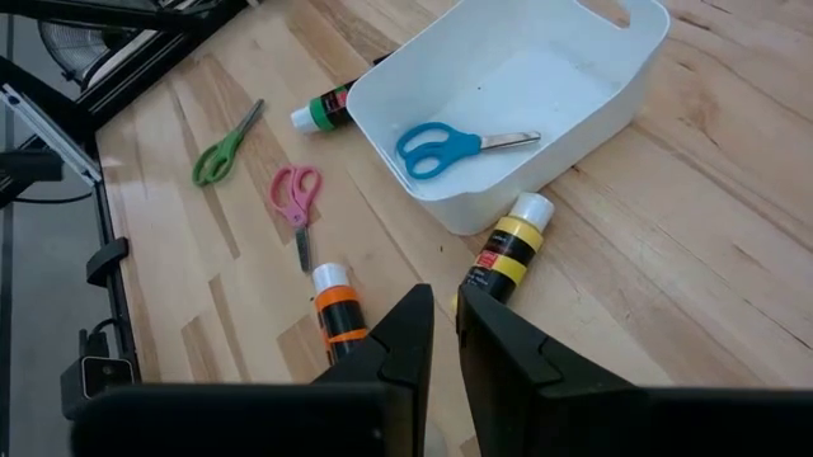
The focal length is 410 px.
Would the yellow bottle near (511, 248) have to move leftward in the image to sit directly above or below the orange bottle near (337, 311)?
yes
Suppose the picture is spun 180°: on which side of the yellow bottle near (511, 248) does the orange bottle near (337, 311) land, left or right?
right
